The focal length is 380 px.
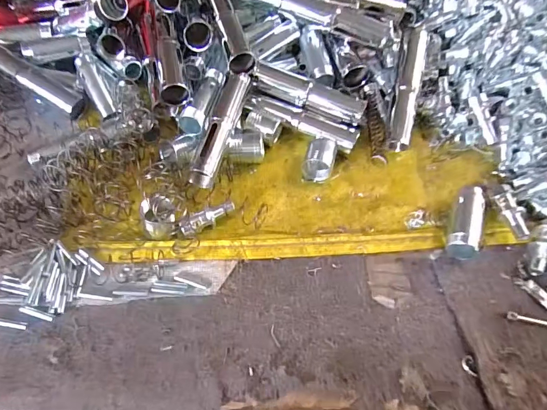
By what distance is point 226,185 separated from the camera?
1.221ft

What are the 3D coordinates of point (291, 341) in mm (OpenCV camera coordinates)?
(13, 107, 299)

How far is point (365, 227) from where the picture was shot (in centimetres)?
36.4

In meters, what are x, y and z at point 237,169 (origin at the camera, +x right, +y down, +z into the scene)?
(-0.038, -0.036, 0.382)

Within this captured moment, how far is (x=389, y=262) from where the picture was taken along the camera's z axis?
1.145 ft

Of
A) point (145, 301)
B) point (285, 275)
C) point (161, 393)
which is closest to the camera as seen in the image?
point (161, 393)

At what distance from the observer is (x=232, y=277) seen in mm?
320

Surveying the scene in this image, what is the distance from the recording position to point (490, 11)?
45.1cm

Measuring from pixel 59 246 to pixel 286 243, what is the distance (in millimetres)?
197

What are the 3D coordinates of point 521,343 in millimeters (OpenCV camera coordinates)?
(193, 109, 319)

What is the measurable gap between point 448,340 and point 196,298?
0.202 m

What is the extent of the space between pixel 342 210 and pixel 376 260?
5.6cm

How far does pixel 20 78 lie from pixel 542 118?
0.520 meters

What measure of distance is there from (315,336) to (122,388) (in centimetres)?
15.0

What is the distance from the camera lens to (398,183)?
396 millimetres

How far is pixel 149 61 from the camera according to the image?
0.397 metres

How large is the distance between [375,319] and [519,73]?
1.006ft

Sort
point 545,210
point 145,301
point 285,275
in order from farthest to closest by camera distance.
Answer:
1. point 545,210
2. point 285,275
3. point 145,301

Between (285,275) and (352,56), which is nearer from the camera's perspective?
(285,275)

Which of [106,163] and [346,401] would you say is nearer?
[346,401]

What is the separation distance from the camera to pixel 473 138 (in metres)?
0.421

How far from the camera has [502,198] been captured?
0.376 meters
